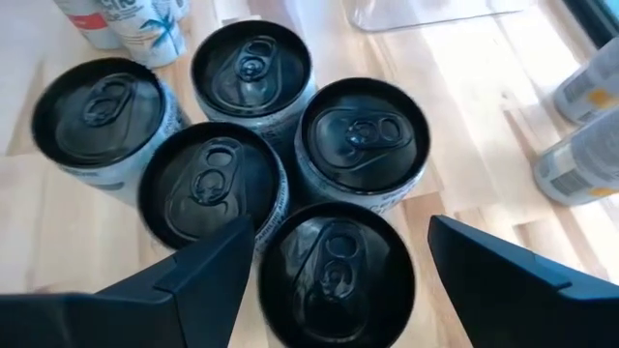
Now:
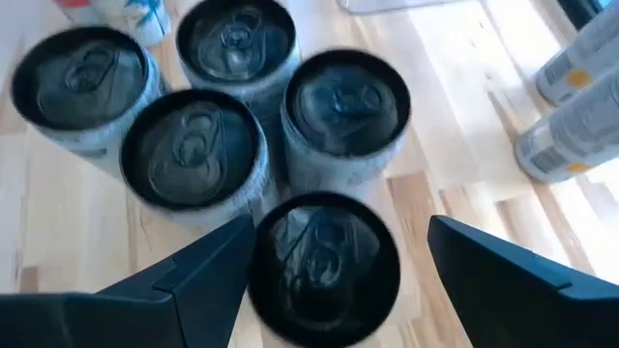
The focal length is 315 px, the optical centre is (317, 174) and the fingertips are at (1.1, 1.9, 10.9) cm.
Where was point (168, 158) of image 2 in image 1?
[186, 195]
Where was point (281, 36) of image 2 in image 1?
[297, 64]
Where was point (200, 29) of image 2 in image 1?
[215, 57]
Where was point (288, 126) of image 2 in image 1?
[303, 159]
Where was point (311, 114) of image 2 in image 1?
[327, 147]
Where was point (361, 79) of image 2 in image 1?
[377, 109]
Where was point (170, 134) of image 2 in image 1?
[188, 171]
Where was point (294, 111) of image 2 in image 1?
[309, 144]
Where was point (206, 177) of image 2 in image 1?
[224, 216]
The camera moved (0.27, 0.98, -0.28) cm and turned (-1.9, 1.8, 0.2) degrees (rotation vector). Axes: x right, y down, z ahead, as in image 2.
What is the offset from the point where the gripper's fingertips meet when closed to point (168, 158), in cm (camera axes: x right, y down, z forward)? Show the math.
In image 1: (186, 195)
Lens distortion: small
Corrected for the turn = (186, 195) rotated by (1.9, -1.8, -0.2) degrees = (175, 185)
Disparity in y = 185 - 158 = 27 px
Pixels from centre = 185 - 174 = 11 px
Depth = (focal length * move down - pixels from centre * move ahead) / disparity = (315 * 0.98 - 11 * (-0.28)) / 27 = (308.7 - (-3.08)) / 27 = 311.78 / 27 = 11.5 cm
Right of the camera = (x - centre x) * depth / focal length = (168 - 317) * 11.5 / 315 = -5.4 cm
Down from the camera = (y - centre y) * depth / focal length = (158 - 174) * 11.5 / 315 = -0.6 cm
Offset = (right, down, depth) - fingertips = (-5.4, -0.6, 11.5) - (1.1, 1.9, 10.9) = (-6.5, -2.5, 0.6) cm
Would closing now pinch that exact spot? no
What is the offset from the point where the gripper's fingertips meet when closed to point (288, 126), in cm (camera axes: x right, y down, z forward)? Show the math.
In image 1: (303, 159)
Lens distortion: small
Corrected for the turn = (303, 159) rotated by (1.9, -1.8, -0.2) degrees = (293, 149)
Disparity in y = 149 - 126 = 23 px
Pixels from centre = 149 - 174 = -25 px
Depth = (focal length * move down - pixels from centre * move ahead) / disparity = (315 * 0.98 - (-25) * (-0.28)) / 23 = (308.7 - 7) / 23 = 301.7 / 23 = 13.1 cm
Right of the camera = (x - centre x) * depth / focal length = (288 - 317) * 13.1 / 315 = -1.2 cm
Down from the camera = (y - centre y) * depth / focal length = (126 - 174) * 13.1 / 315 = -2.0 cm
Offset = (right, down, depth) - fingertips = (-1.2, -2.0, 13.1) - (1.1, 1.9, 10.9) = (-2.3, -3.9, 2.2) cm
Would closing now pinch that exact spot? no
